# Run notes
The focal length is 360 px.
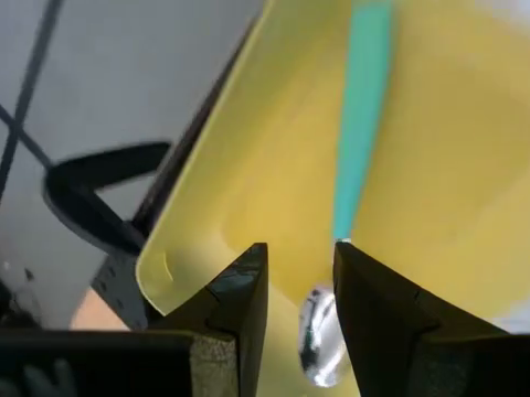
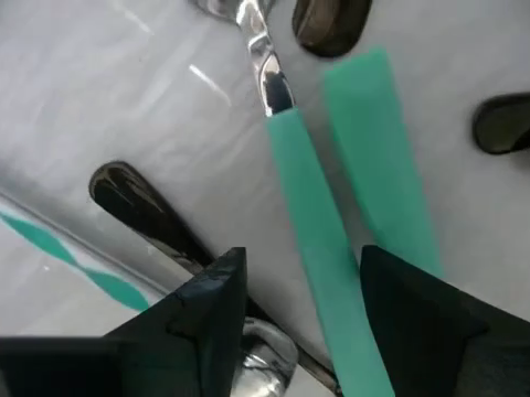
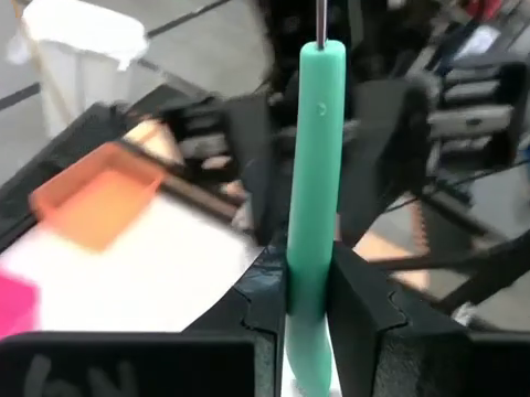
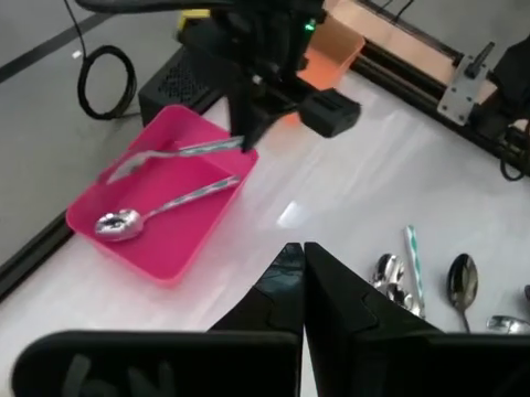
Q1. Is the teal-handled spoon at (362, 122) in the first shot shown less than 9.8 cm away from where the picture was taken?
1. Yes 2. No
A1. 2. No

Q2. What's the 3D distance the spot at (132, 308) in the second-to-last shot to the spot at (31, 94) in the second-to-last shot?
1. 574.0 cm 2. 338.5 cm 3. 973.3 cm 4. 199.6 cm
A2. 4. 199.6 cm

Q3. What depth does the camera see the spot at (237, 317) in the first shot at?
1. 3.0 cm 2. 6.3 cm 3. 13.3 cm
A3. 2. 6.3 cm

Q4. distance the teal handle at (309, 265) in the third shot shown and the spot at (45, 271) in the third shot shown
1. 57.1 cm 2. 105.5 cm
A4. 1. 57.1 cm

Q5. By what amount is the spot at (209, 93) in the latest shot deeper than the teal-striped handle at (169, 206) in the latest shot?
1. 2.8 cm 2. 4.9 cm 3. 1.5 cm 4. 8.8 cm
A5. 4. 8.8 cm

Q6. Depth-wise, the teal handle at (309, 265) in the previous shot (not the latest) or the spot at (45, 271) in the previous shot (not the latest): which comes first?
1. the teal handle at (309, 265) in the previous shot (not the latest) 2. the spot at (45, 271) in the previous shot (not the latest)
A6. 1. the teal handle at (309, 265) in the previous shot (not the latest)

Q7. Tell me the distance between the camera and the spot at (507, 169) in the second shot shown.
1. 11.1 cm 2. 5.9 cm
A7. 1. 11.1 cm

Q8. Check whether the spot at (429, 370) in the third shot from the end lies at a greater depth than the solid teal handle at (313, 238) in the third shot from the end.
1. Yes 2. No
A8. 2. No

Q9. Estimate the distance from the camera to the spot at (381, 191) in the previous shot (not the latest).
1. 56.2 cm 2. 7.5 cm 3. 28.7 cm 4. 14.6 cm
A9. 4. 14.6 cm

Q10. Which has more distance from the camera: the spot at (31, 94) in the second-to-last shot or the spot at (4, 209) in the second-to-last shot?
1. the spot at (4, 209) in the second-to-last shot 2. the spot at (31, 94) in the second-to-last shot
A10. 2. the spot at (31, 94) in the second-to-last shot

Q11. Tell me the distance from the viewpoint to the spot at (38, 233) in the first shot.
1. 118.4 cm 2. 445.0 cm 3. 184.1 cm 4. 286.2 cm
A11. 3. 184.1 cm

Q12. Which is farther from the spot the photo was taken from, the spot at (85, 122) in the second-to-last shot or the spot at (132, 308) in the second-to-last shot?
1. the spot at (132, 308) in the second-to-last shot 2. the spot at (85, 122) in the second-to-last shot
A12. 2. the spot at (85, 122) in the second-to-last shot

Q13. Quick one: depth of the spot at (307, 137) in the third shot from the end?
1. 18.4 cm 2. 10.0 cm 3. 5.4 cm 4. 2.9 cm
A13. 2. 10.0 cm

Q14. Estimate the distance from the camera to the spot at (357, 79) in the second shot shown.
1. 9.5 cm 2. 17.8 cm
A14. 1. 9.5 cm

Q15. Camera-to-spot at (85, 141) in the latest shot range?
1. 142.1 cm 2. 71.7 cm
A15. 1. 142.1 cm

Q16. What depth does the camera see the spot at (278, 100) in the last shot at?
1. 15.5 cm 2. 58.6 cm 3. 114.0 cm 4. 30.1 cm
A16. 4. 30.1 cm

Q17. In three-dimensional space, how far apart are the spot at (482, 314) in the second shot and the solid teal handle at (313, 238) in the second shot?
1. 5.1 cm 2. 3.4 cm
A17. 1. 5.1 cm

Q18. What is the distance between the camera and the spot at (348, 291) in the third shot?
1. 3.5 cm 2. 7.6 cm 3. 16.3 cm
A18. 2. 7.6 cm

